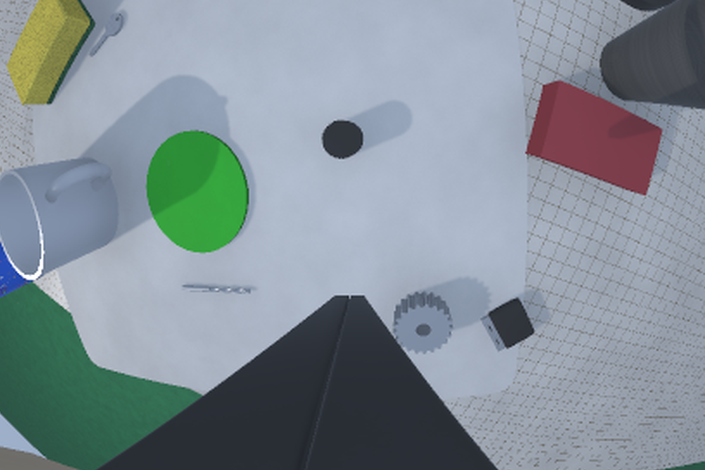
How far ahead along the tool axis is the coaster at 197,190 from the TCP? In inches, please. Reply in plain English.
Only counting the approach direction, the coaster at 197,190 is forward of the fingertip plane by 4.8 inches.
Which way should the end effector shift to line up with the cup at 666,63, left or right? Reply in plain English.
The cup at 666,63 lies to the gripper's right.
What left/right and up/down correction puts the gear dead ahead of the jaws? In inches, please. Reply in plain English.
To center the gear on the tool axis, the gripper moves 1.4 inches to the right and 2.3 inches down.
Please report the up or down distance, in the wrist camera image, between the gripper's pointing line and the cup at 666,63. In inches, please. Reply in plain English.
According to the wrist camera, the cup at 666,63 sits relative to the claw's center line at 3.9 inches up.
In the tool frame, what's the up/down move from the current aim to the plug at 508,323? In inches, please. Reply in plain English.
In end-effector coordinates, the vertical delta from the gripper's pointing axis to the plug at 508,323 is 2.9 inches down.
Calculate the end-effector-frame translation, excluding approach, that aligns the gripper with the coaster at 197,190. In inches, please. Reply in plain English.
For a straight-on approach to the coaster at 197,190, shift the end effector 4.7 inches to the left and 0.8 inches up.
How much reach is still needed along the approach axis to get level with the cup at 666,63? In inches, please. Reply in plain English.
In the pointing direction, the distance still to close between the jaws and the cup at 666,63 is 1.2 inches.
Which of these is nearer to the robot's fingertips: the cap at 342,139 or the block at 593,137? Reply in plain English.
In the comparison of the cap at 342,139 and the block at 593,137, the gripper's nearest is the cap.
